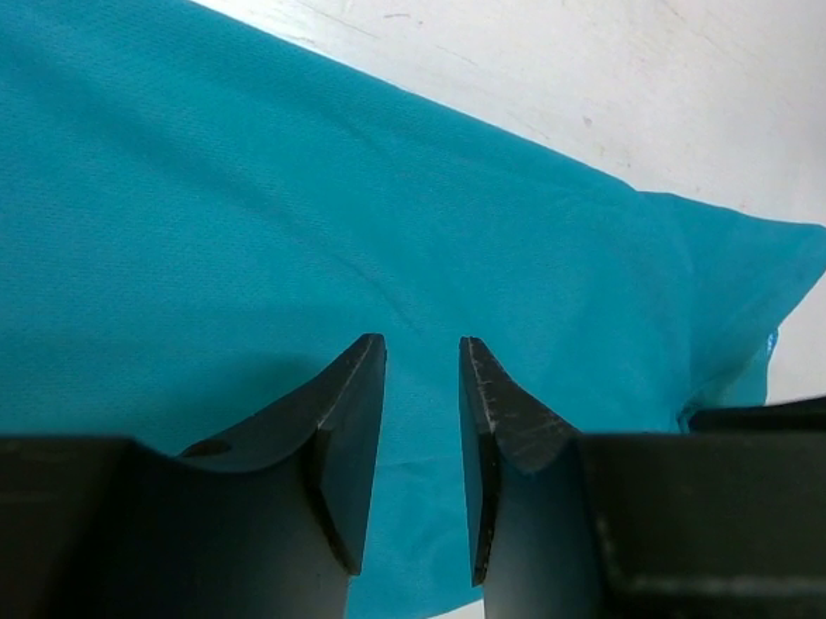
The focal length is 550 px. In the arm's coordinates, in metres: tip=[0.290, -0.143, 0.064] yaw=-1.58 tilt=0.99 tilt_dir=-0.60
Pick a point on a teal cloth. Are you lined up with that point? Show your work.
Teal cloth: at (227, 203)
Going straight down, the gripper lands at: (327, 322)
Gap right in the picture ≈ -0.032 m
Gap up in the picture ≈ 0.040 m
Picture right, in the arm's axes = (cos(yaw), sin(yaw)) = (cos(-1.58), sin(-1.58)) = (-0.009, -1.000)
Picture up, in the arm's axes = (-sin(yaw), cos(yaw)) = (1.000, -0.009)
Move = gap right × picture right + gap up × picture up = -0.032 × (-0.009, -1.000) + 0.040 × (1.000, -0.009) = (0.040, 0.032) m
New position = tip + move = (0.290, -0.143) + (0.040, 0.032) = (0.330, -0.111) m
Length of the move = √(0.040² + 0.032²) = 0.051 m
Lined up (within 0.02 m)? 0.051 ≥ 0.02, so no
